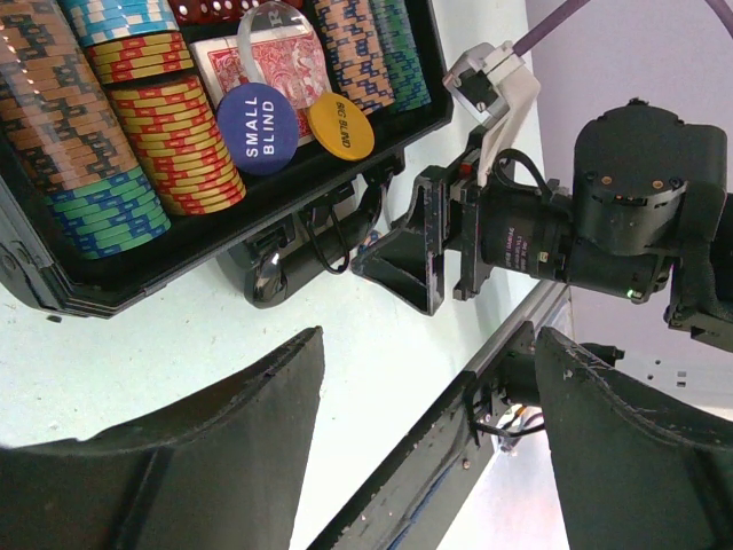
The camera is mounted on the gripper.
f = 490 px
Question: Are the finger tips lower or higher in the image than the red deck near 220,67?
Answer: In the image, the finger tips appear lower than the red deck near 220,67.

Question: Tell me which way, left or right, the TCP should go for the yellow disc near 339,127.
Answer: Left, judging by the image.

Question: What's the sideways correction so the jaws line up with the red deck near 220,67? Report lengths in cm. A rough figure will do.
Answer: Probably 11 cm left.

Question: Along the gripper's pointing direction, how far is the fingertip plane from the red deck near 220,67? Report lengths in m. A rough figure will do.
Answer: Estimated 0.16 m.

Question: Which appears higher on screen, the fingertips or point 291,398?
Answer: In the photo, the fingertips appear higher than point 291,398.

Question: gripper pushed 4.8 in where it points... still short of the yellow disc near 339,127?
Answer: yes

